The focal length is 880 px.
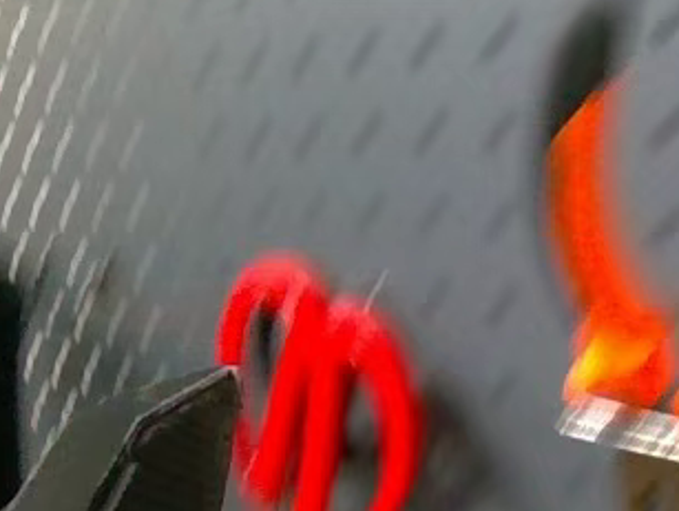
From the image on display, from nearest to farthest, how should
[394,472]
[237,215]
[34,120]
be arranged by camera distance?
1. [394,472]
2. [237,215]
3. [34,120]

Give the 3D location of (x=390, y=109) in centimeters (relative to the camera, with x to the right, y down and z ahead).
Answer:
(1.7, -4.5, 27.8)

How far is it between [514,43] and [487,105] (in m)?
0.019

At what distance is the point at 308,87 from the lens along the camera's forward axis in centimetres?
30.1

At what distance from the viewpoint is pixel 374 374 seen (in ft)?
0.833

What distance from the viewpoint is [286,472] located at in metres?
0.269

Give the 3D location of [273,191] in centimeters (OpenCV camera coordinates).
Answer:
(-2.3, -2.2, 31.9)

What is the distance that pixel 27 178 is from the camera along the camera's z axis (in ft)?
1.394

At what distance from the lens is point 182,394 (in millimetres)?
89

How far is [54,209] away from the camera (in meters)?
0.413

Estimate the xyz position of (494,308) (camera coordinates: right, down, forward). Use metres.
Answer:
(0.047, 0.016, 0.262)

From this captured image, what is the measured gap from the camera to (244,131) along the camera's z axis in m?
0.324

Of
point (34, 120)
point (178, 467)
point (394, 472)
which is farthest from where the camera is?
point (34, 120)

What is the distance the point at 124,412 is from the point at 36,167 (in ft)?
1.171

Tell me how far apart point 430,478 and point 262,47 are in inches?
6.23

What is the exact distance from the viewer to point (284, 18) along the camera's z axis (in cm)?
30.3

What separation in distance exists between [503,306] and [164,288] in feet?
0.535

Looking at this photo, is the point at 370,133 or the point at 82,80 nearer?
the point at 370,133

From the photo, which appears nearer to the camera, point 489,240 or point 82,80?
point 489,240

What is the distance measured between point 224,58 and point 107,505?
0.271 meters

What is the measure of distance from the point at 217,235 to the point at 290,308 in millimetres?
74

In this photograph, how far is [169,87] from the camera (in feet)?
1.145

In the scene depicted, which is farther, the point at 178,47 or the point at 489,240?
the point at 178,47
